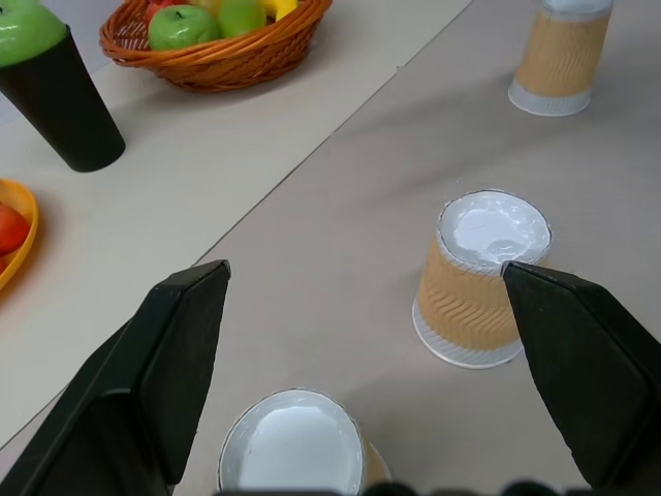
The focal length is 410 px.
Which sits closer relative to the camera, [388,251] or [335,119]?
[388,251]

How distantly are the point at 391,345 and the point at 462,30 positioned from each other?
0.431m

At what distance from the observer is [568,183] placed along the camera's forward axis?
0.315 meters

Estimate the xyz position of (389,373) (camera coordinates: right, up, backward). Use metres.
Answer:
(0.037, -0.073, -0.242)

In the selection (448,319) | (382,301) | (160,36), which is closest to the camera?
(448,319)

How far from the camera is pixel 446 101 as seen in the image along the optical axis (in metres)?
0.405

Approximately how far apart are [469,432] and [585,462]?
0.509 feet

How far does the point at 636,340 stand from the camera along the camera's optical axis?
0.066m

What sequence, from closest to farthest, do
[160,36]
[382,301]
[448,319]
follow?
[448,319] → [382,301] → [160,36]

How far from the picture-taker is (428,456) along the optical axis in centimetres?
21.0

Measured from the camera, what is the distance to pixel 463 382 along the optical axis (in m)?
0.231

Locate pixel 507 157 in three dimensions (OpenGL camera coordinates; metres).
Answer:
(0.153, 0.078, -0.342)

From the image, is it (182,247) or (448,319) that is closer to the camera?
(448,319)

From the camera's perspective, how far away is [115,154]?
0.412m

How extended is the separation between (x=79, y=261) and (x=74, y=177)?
0.120m

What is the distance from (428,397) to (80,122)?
0.377 m

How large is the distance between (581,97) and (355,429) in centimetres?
36.2

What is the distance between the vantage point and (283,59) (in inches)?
17.19

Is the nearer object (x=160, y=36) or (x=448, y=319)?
(x=448, y=319)

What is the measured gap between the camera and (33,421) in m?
0.253

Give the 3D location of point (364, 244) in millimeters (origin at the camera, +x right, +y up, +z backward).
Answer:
(28, 4, -306)

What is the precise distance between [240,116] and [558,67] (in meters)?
0.302

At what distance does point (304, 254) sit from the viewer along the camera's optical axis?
0.309 metres
